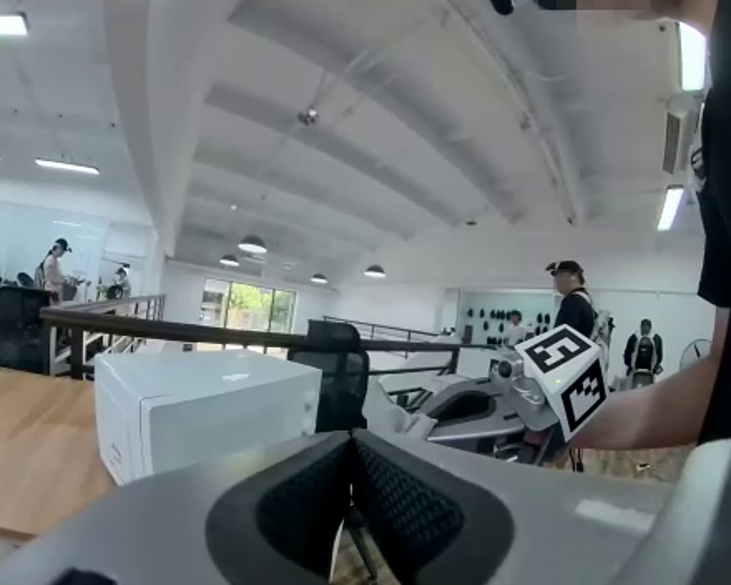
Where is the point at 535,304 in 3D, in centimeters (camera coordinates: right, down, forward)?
(395.9, 25.8, 523.7)

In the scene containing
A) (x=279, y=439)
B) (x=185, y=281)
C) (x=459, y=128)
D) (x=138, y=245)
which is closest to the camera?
(x=279, y=439)

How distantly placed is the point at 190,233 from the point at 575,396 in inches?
280.52

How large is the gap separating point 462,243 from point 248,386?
5.870 metres

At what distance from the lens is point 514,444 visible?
19.4 centimetres

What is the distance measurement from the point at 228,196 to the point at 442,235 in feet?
16.149

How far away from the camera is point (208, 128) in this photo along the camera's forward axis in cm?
302.2

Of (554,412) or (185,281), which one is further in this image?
(185,281)

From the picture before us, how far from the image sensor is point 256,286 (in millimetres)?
5562

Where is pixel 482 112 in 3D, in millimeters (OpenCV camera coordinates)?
(1405, -2153, 2507)

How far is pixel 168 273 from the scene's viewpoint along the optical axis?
5036 millimetres

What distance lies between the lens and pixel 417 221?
5891mm

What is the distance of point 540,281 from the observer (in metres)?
4.565

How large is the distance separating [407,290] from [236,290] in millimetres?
4059

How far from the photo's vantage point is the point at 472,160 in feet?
11.275

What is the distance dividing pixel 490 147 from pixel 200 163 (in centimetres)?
457.8

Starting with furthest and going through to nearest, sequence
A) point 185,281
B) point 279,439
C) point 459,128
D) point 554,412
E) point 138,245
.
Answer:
1. point 185,281
2. point 138,245
3. point 459,128
4. point 279,439
5. point 554,412

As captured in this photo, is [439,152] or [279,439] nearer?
[279,439]

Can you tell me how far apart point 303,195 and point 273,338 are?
13.360ft

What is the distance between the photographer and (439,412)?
0.228 m

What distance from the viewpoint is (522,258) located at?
15.894 feet

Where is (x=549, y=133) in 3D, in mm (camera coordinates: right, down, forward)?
(2151, -1867, 2318)

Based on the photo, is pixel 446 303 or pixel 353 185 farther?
pixel 446 303
